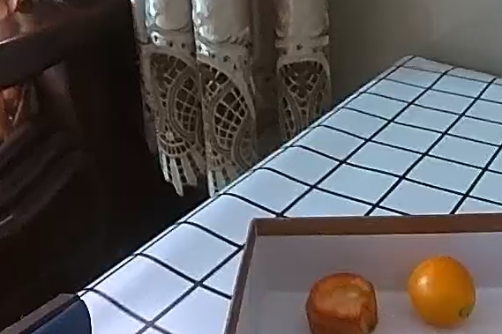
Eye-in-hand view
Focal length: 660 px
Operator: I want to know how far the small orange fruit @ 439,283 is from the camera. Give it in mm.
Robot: about 299 millimetres
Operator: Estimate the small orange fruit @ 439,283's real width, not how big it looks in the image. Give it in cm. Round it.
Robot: about 3 centimetres
